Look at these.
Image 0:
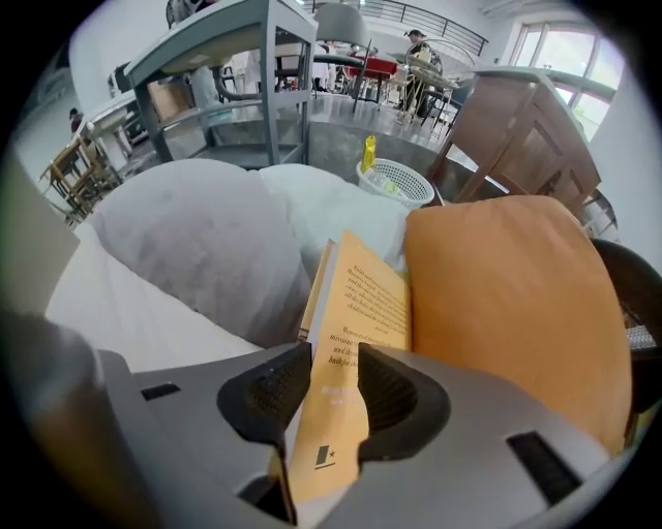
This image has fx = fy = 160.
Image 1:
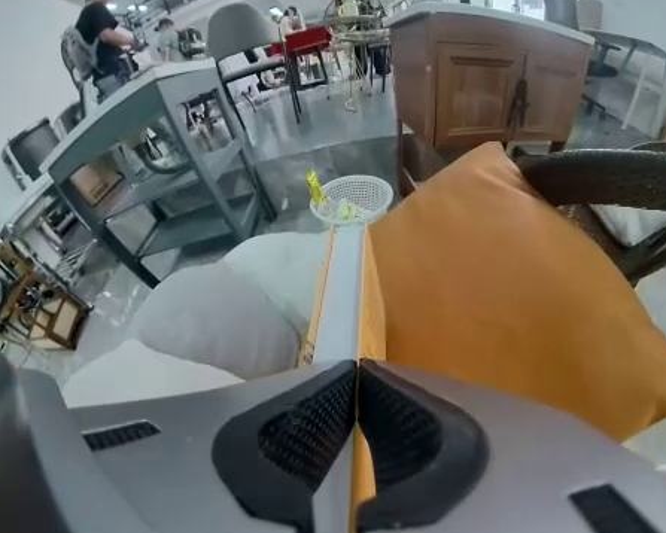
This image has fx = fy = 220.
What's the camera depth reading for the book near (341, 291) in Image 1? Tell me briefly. About 14.6 centimetres.
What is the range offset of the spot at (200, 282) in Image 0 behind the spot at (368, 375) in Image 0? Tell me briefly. Looks like 5.1 centimetres.
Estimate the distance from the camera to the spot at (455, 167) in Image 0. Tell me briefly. 65.6 centimetres.
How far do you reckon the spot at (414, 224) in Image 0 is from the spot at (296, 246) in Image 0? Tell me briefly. About 25.8 centimetres.
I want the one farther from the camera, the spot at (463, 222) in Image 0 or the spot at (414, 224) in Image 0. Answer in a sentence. The spot at (414, 224) in Image 0 sits farther back.
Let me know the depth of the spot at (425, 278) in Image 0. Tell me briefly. 25.0 centimetres from the camera.
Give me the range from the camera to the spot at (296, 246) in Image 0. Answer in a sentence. I'd say 25.7 centimetres.
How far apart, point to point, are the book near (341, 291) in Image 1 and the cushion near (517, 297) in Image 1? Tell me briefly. About 21.3 centimetres.
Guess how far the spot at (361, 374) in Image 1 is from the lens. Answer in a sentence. That's 10.3 centimetres.
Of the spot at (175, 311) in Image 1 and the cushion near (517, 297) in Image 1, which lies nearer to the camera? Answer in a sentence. The cushion near (517, 297) in Image 1 is closer.
